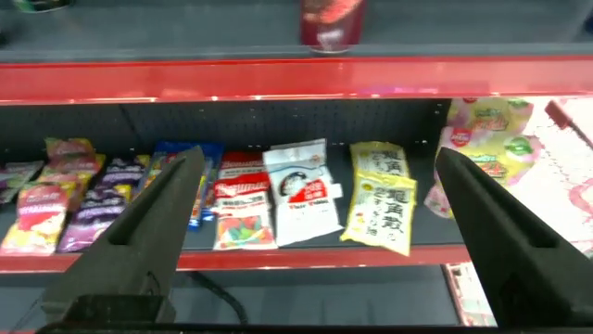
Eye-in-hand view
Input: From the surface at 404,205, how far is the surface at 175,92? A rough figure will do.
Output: 518 mm
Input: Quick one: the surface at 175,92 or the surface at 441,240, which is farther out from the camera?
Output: the surface at 441,240
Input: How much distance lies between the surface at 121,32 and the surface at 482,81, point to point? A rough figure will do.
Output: 399 mm
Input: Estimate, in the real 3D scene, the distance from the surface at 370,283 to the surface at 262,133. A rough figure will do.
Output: 580 mm
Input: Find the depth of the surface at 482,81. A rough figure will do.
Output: 310 mm
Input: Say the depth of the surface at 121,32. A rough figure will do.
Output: 352 mm
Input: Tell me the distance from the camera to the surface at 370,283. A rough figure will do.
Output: 958 mm
